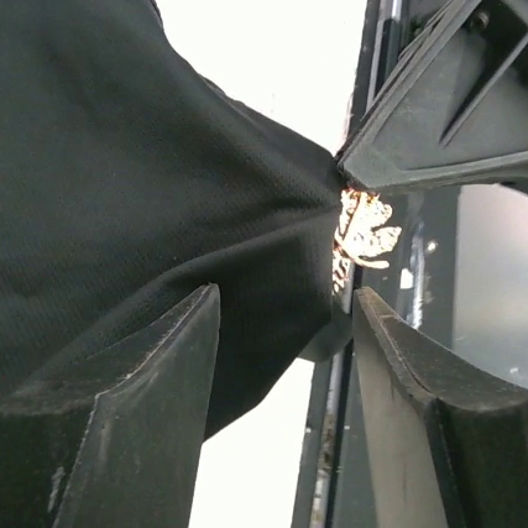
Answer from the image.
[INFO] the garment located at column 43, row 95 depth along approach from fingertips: 10 centimeters
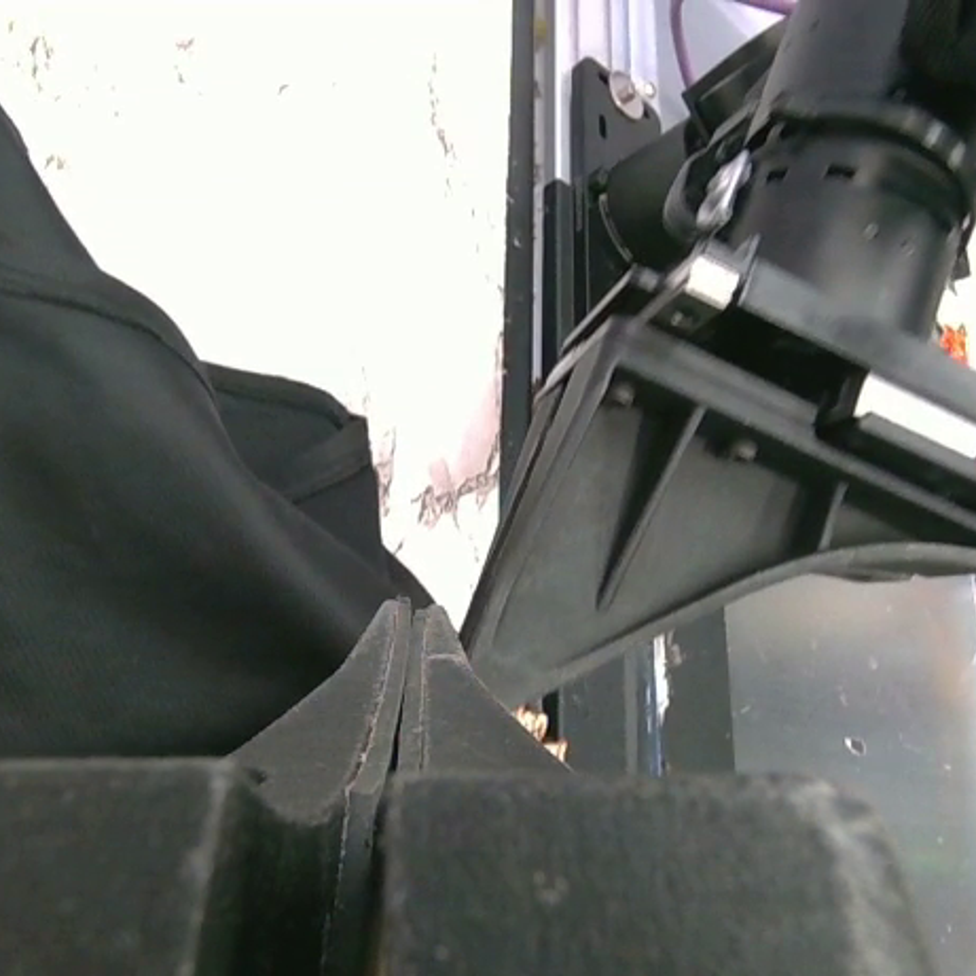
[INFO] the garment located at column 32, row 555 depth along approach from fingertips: 5 centimeters
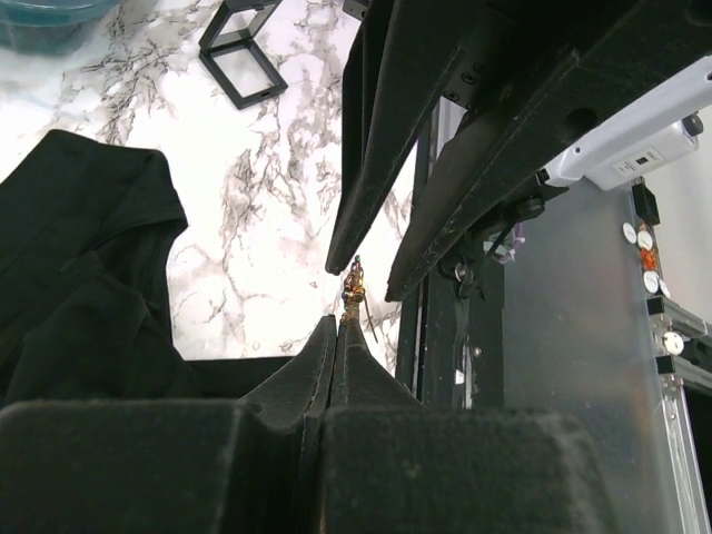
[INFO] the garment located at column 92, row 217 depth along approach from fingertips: 16 centimeters
